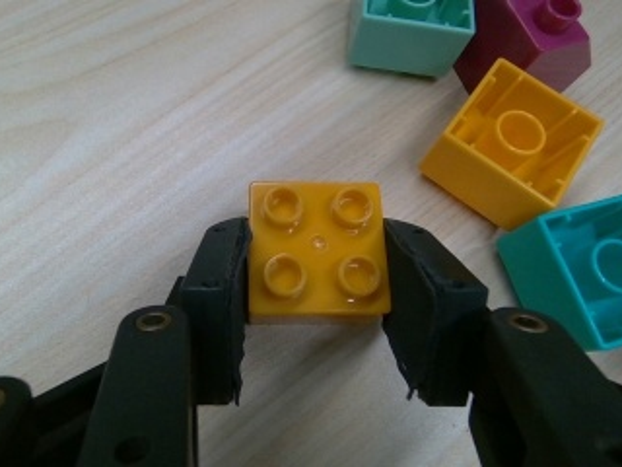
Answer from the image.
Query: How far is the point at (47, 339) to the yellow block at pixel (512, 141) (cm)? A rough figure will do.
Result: roughly 13 cm
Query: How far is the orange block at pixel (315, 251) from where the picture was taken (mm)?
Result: roughly 89 mm
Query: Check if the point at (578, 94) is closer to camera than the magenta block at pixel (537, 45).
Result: no
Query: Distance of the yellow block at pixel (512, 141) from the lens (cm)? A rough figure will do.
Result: roughly 12 cm
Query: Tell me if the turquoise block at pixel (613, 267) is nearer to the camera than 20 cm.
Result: yes
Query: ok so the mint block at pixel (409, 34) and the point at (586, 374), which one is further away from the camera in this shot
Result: the mint block at pixel (409, 34)
